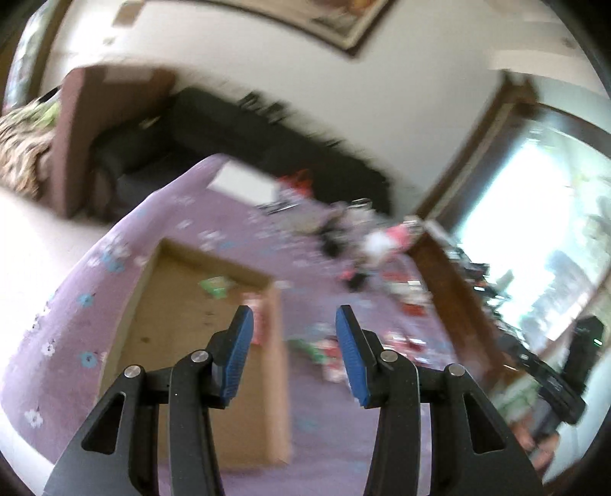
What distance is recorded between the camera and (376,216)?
1.470m

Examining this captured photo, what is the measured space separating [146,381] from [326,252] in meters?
0.571

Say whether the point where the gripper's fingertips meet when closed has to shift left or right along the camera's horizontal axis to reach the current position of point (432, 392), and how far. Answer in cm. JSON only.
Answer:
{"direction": "right", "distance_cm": 4.8}

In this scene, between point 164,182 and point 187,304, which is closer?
point 187,304

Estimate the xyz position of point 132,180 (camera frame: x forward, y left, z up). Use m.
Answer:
(0.955, 0.823, 0.355)

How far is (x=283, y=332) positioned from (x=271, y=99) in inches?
65.22

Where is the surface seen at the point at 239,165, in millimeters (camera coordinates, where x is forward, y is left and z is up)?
(734, 183, 282)

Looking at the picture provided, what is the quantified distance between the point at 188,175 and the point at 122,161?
2.519 feet

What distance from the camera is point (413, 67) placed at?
4.052 feet

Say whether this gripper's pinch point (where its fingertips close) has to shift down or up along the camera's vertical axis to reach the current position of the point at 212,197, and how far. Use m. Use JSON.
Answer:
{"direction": "up", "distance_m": 0.163}

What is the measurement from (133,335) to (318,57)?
1.856 metres

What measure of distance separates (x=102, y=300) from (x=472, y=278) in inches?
60.16

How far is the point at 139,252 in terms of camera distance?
1.020 ft

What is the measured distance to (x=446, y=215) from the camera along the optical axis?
146.2cm

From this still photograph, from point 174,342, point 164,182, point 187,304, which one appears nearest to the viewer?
point 174,342

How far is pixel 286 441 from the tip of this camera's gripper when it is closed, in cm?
18.9

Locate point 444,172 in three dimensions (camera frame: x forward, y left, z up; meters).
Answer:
(1.516, -1.191, 0.620)

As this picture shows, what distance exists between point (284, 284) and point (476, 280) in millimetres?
1216

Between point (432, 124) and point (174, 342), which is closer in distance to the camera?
point (174, 342)

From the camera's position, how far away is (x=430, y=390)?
61 millimetres

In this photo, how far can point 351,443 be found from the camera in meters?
0.251

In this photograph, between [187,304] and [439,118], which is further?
[439,118]

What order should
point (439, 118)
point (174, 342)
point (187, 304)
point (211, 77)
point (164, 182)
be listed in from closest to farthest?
point (174, 342) → point (187, 304) → point (164, 182) → point (211, 77) → point (439, 118)

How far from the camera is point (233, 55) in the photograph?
4.072 ft

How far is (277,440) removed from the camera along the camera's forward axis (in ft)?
0.683

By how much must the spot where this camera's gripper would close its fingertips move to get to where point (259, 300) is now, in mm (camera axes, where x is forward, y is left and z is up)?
(234, 55, -44)

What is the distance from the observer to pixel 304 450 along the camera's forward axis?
220 mm
